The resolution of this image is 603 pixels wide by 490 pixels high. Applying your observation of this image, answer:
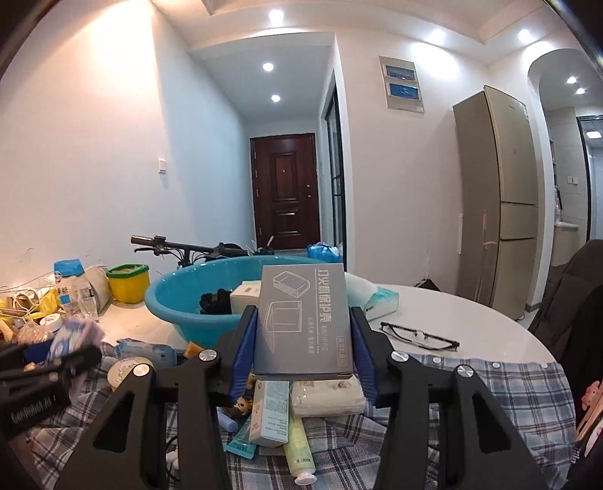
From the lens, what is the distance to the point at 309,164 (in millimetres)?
4000

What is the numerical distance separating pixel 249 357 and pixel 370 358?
4.9 centimetres

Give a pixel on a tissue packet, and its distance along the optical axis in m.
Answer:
(377, 298), 0.411 m

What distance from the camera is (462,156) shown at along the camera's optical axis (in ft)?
4.592

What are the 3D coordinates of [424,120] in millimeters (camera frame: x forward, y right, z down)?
(1384, 949, -1012)

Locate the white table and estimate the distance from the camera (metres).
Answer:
[471, 324], 0.331 metres

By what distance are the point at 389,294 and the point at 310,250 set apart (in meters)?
2.432

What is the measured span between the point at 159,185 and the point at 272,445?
5.004 ft

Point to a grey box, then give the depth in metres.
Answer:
[303, 320], 0.107 metres

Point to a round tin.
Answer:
[126,371]

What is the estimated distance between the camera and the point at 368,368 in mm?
73

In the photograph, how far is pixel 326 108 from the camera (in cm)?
258.7

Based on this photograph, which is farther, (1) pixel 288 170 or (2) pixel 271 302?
(1) pixel 288 170

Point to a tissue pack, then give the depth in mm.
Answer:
(328, 396), 197 mm

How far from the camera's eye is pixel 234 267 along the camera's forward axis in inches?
21.23

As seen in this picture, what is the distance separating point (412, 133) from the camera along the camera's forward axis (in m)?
1.416

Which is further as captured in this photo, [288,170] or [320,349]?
[288,170]

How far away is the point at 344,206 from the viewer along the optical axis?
246.1cm

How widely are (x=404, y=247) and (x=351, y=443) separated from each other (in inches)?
64.53

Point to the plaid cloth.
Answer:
(524,399)

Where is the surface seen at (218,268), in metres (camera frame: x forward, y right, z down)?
(0.520, -0.193, 0.039)

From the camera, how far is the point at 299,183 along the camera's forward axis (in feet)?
13.412

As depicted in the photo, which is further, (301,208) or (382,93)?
(301,208)
